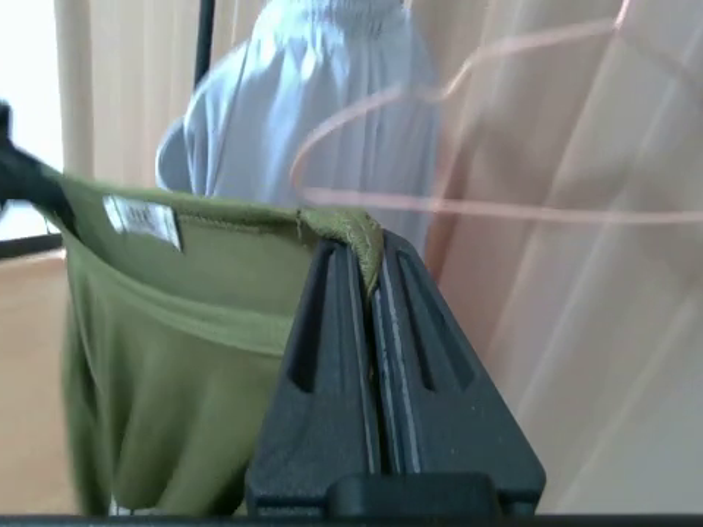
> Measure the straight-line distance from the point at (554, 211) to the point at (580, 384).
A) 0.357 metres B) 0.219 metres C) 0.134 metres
B)
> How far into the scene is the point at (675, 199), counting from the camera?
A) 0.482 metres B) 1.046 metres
A)
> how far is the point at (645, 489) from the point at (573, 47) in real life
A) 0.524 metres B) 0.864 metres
A)
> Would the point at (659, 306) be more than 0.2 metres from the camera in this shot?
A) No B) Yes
B)
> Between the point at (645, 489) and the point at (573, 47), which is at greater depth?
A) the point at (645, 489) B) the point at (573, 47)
A)
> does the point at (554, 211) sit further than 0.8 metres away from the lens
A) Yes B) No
B)
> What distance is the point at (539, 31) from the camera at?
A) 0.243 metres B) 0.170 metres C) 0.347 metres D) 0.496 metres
D)
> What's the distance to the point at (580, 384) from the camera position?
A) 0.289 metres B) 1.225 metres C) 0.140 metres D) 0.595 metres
D)
